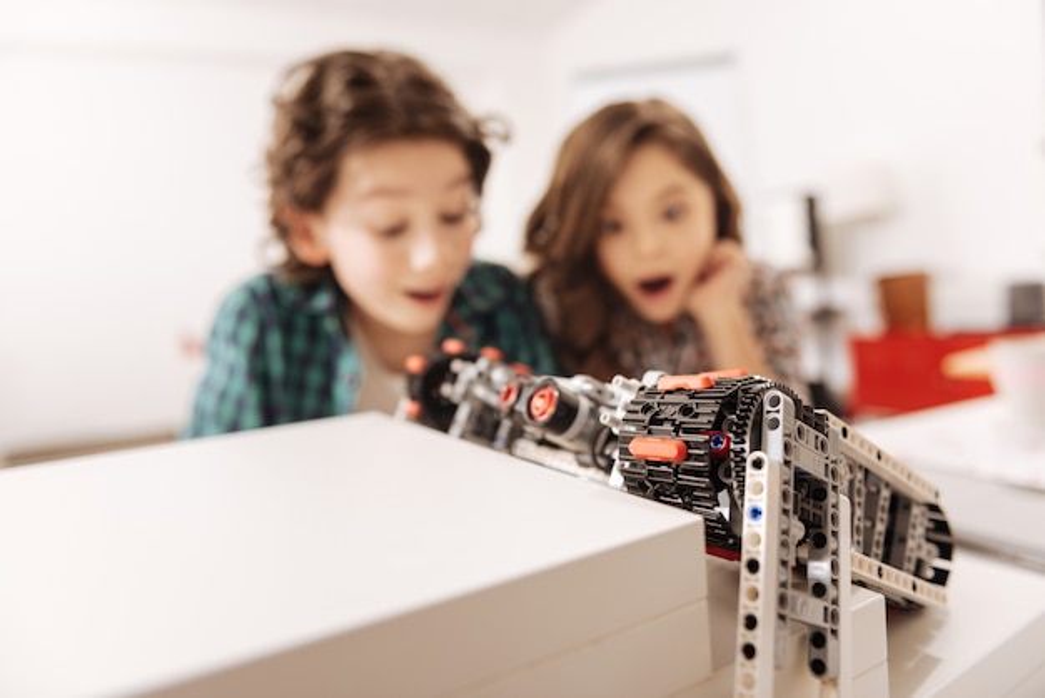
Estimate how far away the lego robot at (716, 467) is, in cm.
36.0
